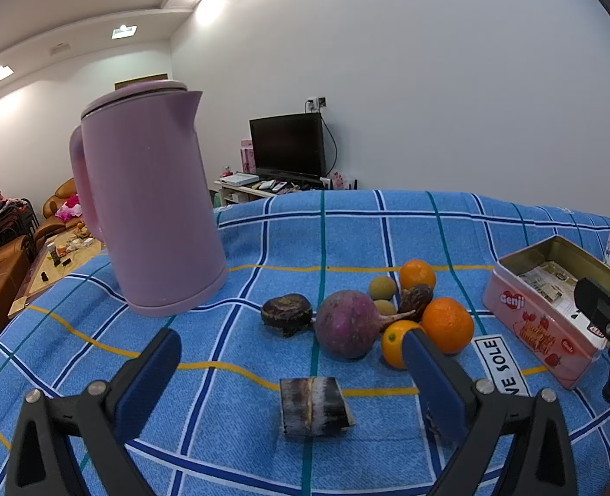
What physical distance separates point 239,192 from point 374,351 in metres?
2.157

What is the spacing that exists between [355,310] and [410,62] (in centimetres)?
151.9

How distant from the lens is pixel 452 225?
0.319 meters

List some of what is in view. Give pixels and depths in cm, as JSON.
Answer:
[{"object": "dark cut chunk", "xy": [314, 406], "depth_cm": 12.5}, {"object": "dark wrinkled fruit", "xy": [287, 311], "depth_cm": 20.9}, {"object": "tall pink kettle", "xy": [146, 223], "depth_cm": 21.2}, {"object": "purple round fruit", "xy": [347, 324], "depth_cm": 17.5}]

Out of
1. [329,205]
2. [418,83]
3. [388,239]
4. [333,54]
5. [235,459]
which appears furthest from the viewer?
[333,54]

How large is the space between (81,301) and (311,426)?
11.49 inches

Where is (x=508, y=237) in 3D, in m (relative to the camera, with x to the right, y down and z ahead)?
(0.297, -0.017, 0.302)

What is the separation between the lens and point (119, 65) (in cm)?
260.3

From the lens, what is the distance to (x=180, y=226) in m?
0.235

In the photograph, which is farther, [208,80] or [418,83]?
[208,80]

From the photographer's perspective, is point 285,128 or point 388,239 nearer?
point 388,239

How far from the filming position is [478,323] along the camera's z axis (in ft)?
0.680

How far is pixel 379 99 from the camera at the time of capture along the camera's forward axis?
4.462 ft

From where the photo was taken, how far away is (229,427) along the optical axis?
0.130 meters

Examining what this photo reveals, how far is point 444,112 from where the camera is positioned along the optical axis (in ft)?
3.686

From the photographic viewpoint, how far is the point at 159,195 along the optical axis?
0.691 feet

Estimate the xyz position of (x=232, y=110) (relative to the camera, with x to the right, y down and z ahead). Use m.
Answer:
(-0.738, -1.446, 2.451)

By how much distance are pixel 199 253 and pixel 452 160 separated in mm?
1379
